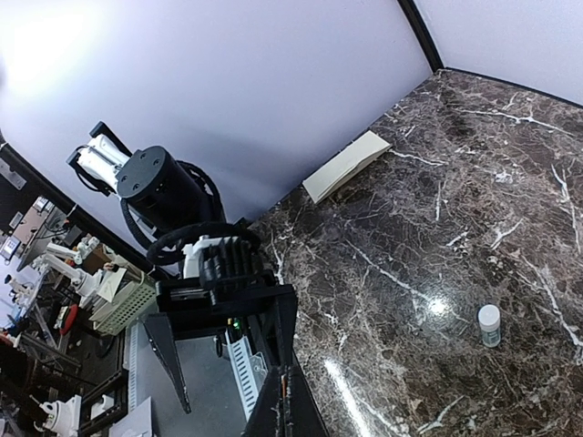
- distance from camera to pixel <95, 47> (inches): 20.6
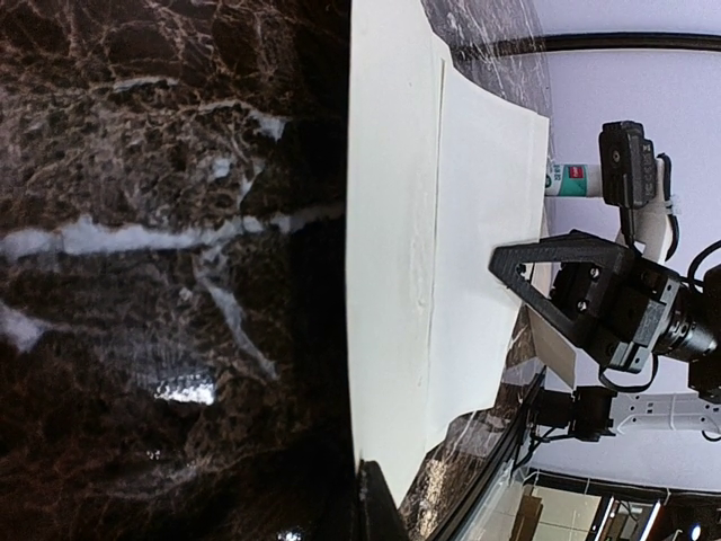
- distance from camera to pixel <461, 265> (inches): 7.7
